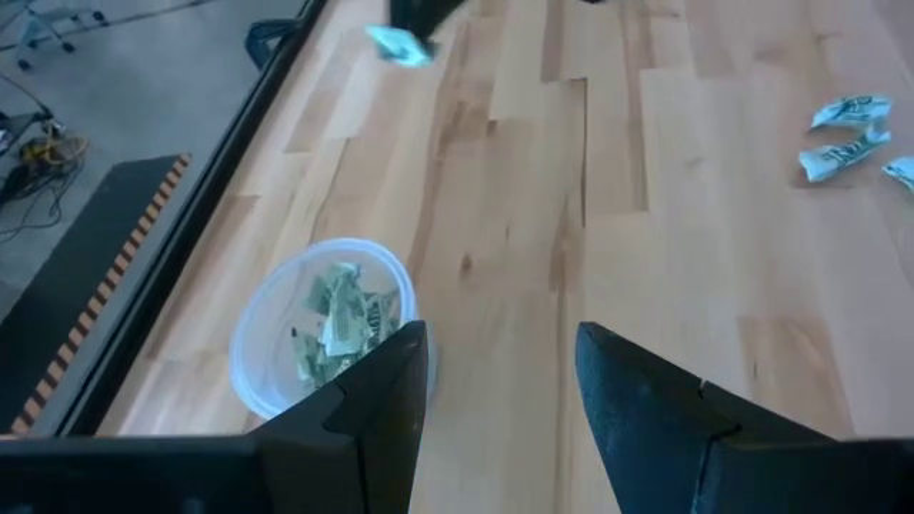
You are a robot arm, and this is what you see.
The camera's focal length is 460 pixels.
Operator: What's the planar correction from the current tool axis to the paper at column 823, row 159 in meters?
Robot: Right by 0.223 metres, up by 0.016 metres
Operator: how far in front of the tool tip is the paper at column 823, row 159, along the approach
[meters]
Robot: 0.205 metres
